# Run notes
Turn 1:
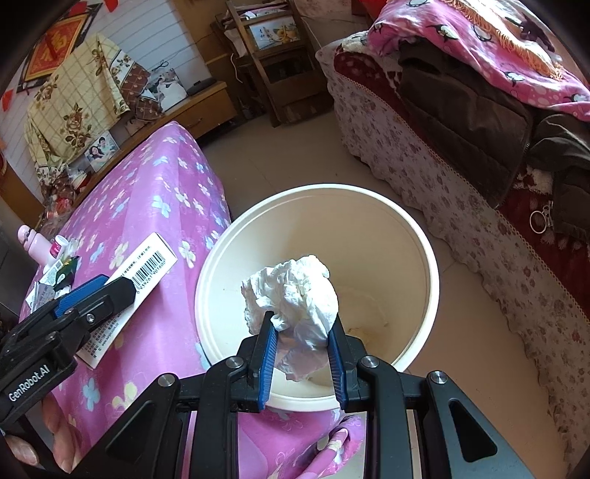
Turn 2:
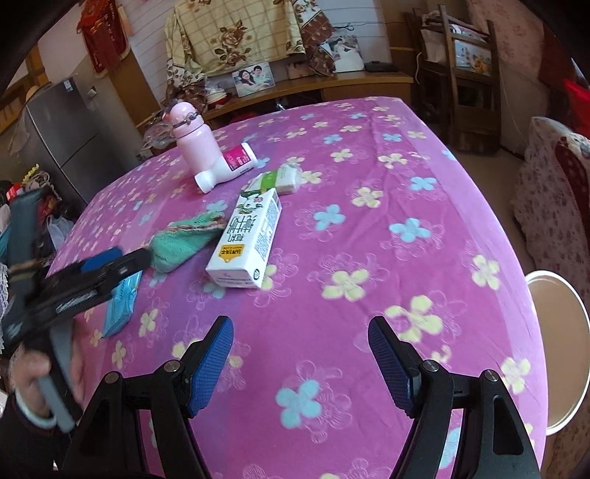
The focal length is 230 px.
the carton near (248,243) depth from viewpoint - 8.4 inches
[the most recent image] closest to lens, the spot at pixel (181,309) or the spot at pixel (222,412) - the spot at pixel (222,412)
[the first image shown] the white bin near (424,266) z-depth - 7.9 inches
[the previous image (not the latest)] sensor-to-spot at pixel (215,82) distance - 42.7 inches
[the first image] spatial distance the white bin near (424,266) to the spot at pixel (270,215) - 8.2 inches
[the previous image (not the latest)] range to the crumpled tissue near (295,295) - 4.1 inches
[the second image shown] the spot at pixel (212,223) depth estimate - 10.1 inches
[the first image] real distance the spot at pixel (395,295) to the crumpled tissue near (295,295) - 11.1 inches
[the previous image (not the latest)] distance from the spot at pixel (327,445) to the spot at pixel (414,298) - 8.9 inches
